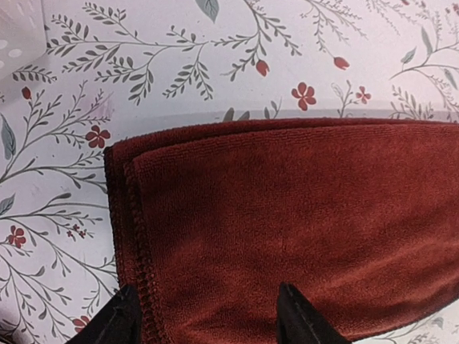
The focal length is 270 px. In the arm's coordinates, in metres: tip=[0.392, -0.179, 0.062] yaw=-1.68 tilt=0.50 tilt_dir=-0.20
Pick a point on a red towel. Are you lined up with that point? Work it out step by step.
Red towel: pixel (346, 210)
Going straight down, the gripper lands at: (204, 262)
Offset right in the image ~ 0.082 m
Offset up in the image ~ 0.026 m
Image right, in the arm's axes = (cos(yaw), sin(yaw)) = (cos(-1.68), sin(-1.68)) = (-0.109, -0.994)
Image up, in the arm's axes = (-sin(yaw), cos(yaw)) = (0.994, -0.109)
Move = offset right * image right + offset up * image up = 0.082 * (-0.109, -0.994) + 0.026 * (0.994, -0.109) = (0.017, -0.084) m
New position = tip + move = (0.392, -0.179) + (0.017, -0.084) = (0.409, -0.263) m
Distance to move = sqrt(0.017**2 + (-0.084)**2) = 0.086 m
Lined up (within 0.02 m)? 0.086 >= 0.02, so no
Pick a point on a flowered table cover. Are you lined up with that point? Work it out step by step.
Flowered table cover: pixel (154, 51)
Going straight down, the gripper lands at: (204, 262)
Offset right in the image ~ -0.031 m
Offset up in the image ~ 0.122 m
Image right, in the arm's axes = (cos(yaw), sin(yaw)) = (cos(-1.68), sin(-1.68)) = (-0.109, -0.994)
Image up, in the arm's axes = (-sin(yaw), cos(yaw)) = (0.994, -0.109)
Move = offset right * image right + offset up * image up = -0.031 * (-0.109, -0.994) + 0.122 * (0.994, -0.109) = (0.125, 0.018) m
New position = tip + move = (0.392, -0.179) + (0.125, 0.018) = (0.517, -0.161) m
Distance to move = sqrt(0.125**2 + 0.018**2) = 0.126 m
Lined up (within 0.02 m)? 0.126 >= 0.02, so no
